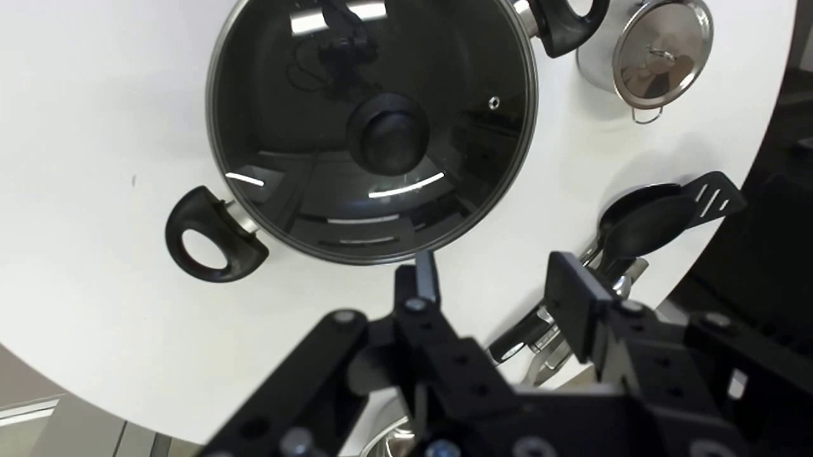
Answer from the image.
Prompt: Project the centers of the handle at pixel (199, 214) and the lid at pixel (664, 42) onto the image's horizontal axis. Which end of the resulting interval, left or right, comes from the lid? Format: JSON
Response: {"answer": "right"}

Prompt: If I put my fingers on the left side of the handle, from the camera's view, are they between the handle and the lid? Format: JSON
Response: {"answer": "no"}

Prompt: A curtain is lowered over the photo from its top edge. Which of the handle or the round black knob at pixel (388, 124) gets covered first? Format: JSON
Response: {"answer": "the round black knob"}

